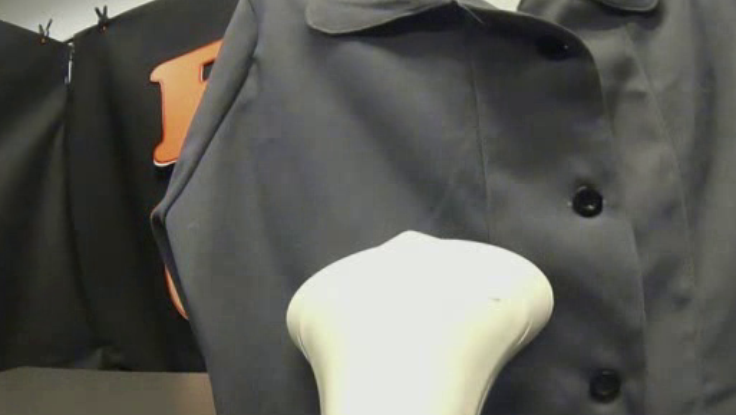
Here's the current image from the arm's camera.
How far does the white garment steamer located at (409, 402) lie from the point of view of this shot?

Around 11.1 cm

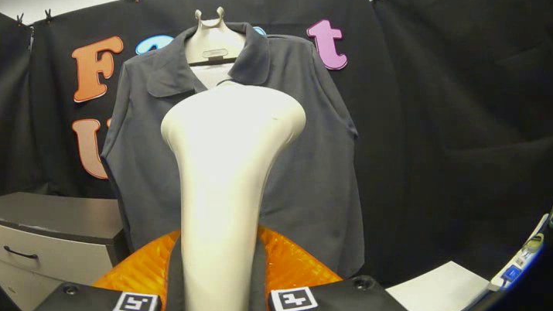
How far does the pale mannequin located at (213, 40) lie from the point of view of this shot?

Around 45.1 cm

